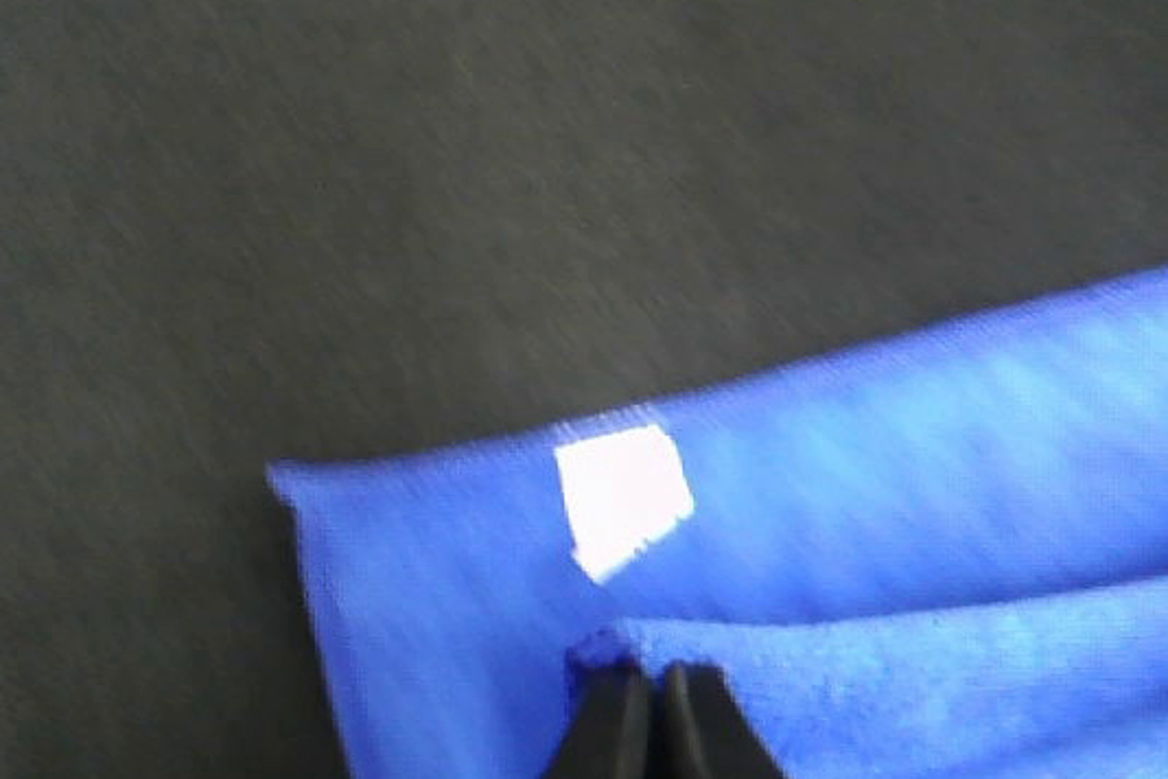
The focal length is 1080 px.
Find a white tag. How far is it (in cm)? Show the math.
Position in the image: (622, 495)
Opposite edges: (566, 517), (687, 488)
Size in pixels = sqrt((687 - 566)**2 + (517 - 488)**2) = 124 px
True size ~ 2.8 cm
Depth = focal length * true size / size in pixels = 1080 * 2.8 / 124 = 24.4 cm
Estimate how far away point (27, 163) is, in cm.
24.0
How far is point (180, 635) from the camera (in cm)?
21.2
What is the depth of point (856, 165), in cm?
29.7
